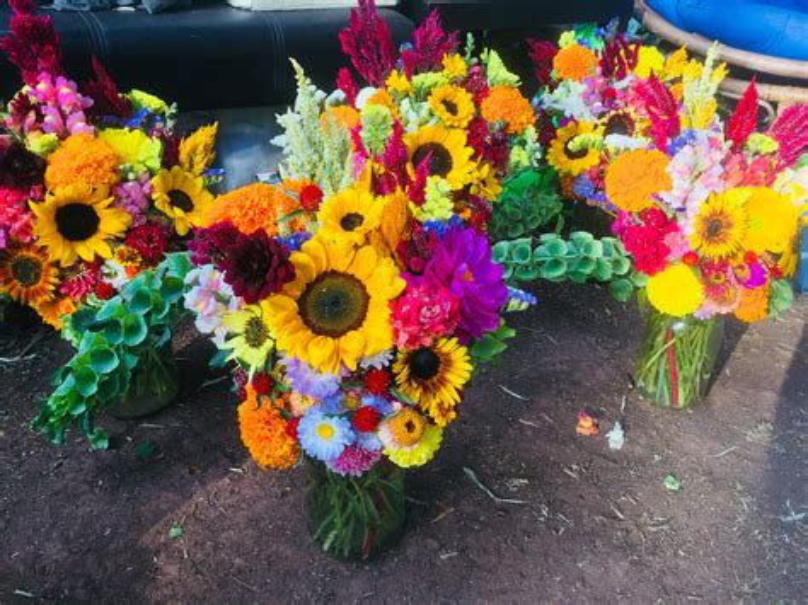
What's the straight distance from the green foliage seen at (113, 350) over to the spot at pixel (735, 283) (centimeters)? Roughly 72.7 centimeters.
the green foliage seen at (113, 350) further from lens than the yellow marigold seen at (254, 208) yes
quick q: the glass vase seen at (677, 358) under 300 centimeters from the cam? yes
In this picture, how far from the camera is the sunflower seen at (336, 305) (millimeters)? Approximately 1000 millimeters.
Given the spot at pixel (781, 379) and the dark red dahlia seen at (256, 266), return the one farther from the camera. The spot at pixel (781, 379) is further away.
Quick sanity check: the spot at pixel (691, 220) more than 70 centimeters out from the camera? yes
